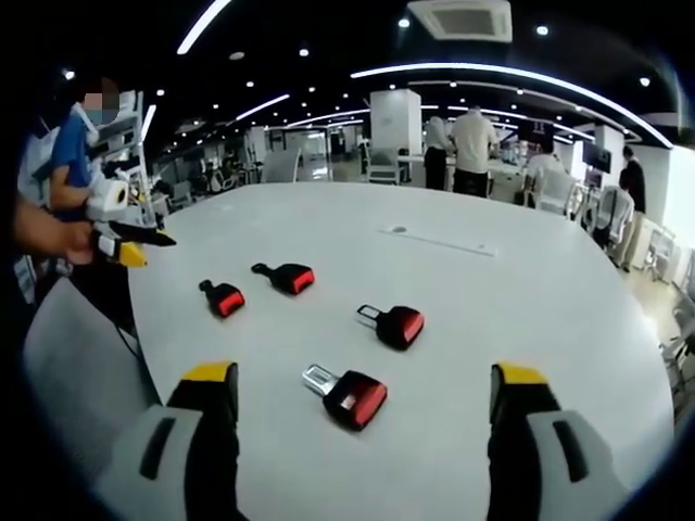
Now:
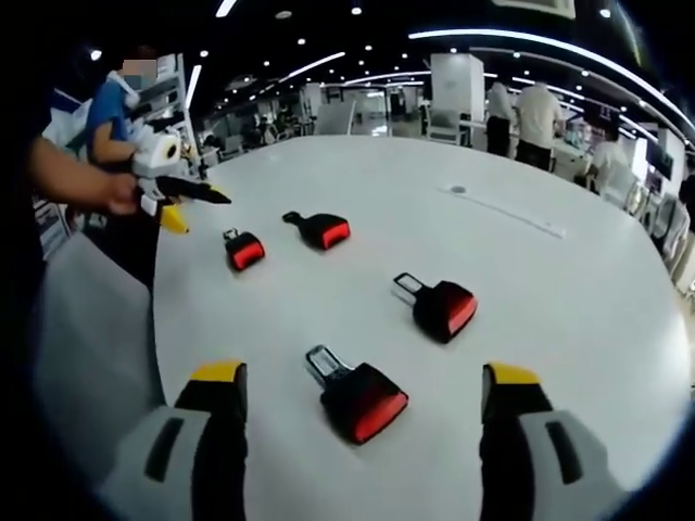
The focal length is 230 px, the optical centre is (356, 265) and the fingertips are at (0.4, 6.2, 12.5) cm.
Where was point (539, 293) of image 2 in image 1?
[475, 304]
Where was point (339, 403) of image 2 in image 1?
[338, 399]
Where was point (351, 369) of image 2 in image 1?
[340, 376]
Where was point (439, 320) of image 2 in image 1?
[396, 334]
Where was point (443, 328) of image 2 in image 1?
[401, 340]
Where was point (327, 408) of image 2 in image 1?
[328, 408]
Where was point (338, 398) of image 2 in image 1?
[335, 399]
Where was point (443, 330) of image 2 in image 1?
[401, 341]
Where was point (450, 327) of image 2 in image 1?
[406, 338]
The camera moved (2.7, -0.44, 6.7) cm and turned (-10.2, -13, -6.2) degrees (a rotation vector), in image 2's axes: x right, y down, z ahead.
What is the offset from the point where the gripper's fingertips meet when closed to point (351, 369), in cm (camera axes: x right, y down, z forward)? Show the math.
Same point in image 1: (340, 376)
Lens distortion: too large to triangulate
Depth ~ 17.5 cm
Right of the camera ~ -0.4 cm
Down from the camera ~ 8.6 cm
Offset = (right, down, depth) - fingertips = (-0.4, 8.6, 17.5) - (0.4, 6.2, 12.5) = (-0.8, 2.4, 5.0) cm
Between the fingers? no
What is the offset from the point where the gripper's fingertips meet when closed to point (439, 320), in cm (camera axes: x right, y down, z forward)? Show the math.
Same point in image 1: (396, 334)
Lens distortion: small
With the camera's turn undone = (396, 334) rotated by (10.2, 13, 6.2) degrees = (444, 301)
Parallax in y = 301 - 320 = -19 px
Pixels from centre = 301 - 265 = 36 px
Depth = (focal length * move down - pixels from centre * move ahead) / parallax = (230 * (-0.44) - 36 * 6.7) / (-19) = (-101.2 - 241.2) / (-19) = -342.4 / (-19) = 18.0 cm
Right of the camera ~ 7.0 cm
Down from the camera ~ 4.7 cm
Offset = (right, down, depth) - fingertips = (7.0, 4.7, 18.0) - (0.4, 6.2, 12.5) = (6.6, -1.5, 5.5) cm
Between the fingers? no
